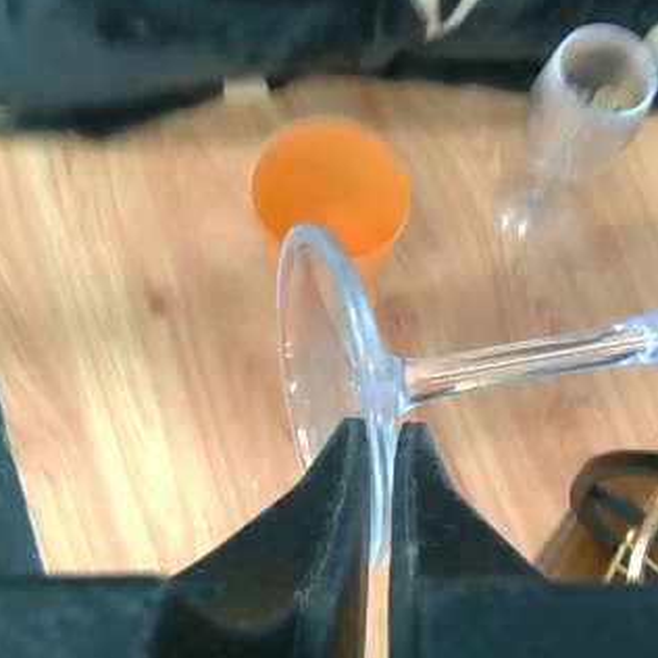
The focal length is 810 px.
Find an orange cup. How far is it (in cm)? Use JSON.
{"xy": [327, 173], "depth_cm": 45.6}
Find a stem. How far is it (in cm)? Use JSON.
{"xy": [646, 340], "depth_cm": 18.7}
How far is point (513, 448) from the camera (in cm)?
56.6
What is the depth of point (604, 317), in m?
0.602
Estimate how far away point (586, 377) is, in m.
0.587
